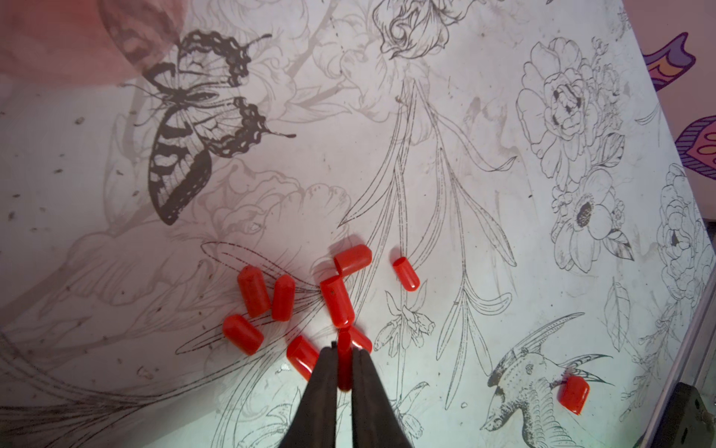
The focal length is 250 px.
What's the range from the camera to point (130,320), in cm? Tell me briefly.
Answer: The depth of point (130,320) is 9.8 centimetres.
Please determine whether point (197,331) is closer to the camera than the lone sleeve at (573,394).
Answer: yep
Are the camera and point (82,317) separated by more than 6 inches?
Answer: nope
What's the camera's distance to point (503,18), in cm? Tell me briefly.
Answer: Seen from the camera, point (503,18) lies at a depth of 17.3 centimetres.
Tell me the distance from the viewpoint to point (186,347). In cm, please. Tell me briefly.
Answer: Point (186,347) appears at a camera distance of 10.5 centimetres.
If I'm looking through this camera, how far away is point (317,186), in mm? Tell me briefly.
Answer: Relative to the camera, point (317,186) sits at a depth of 125 millimetres.
